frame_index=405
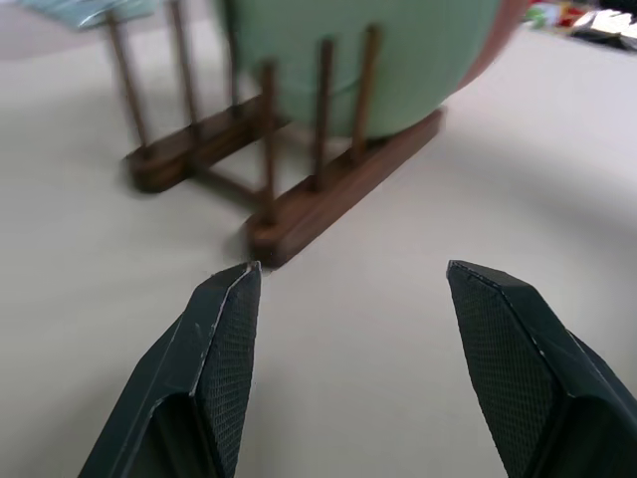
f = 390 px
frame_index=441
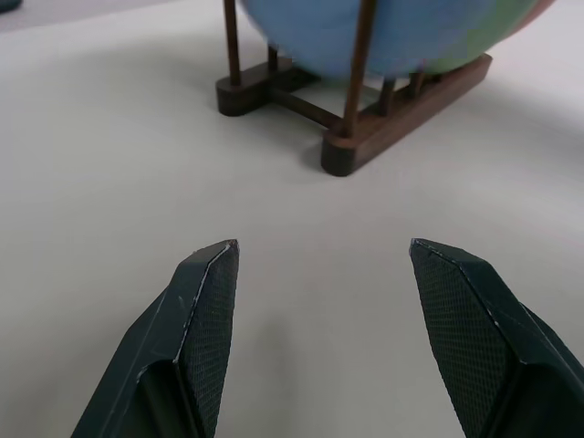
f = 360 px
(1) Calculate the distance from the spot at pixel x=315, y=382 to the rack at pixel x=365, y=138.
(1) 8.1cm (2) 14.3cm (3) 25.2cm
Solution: 2
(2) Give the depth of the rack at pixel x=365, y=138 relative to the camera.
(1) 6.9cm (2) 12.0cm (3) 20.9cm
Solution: 3
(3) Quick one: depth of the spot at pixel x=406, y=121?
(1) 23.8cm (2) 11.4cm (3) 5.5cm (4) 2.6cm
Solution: 1
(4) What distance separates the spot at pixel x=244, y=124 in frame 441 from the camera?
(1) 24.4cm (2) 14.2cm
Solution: 1
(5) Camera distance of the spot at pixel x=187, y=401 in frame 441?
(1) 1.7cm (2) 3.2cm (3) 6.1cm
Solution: 3
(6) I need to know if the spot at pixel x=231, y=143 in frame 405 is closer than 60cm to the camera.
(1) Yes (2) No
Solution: 1
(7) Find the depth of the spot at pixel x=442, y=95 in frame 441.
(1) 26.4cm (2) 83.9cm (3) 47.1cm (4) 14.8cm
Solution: 1
